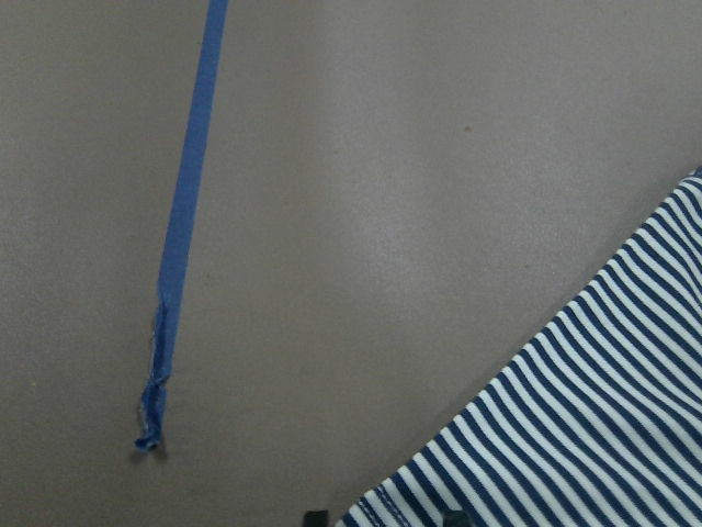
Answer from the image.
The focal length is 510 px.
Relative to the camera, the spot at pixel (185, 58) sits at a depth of ten inches.
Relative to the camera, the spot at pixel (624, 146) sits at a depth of nine inches.
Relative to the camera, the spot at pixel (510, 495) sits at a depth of six inches.
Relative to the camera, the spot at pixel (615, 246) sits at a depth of eight inches.
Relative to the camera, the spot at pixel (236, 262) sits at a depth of eight inches.
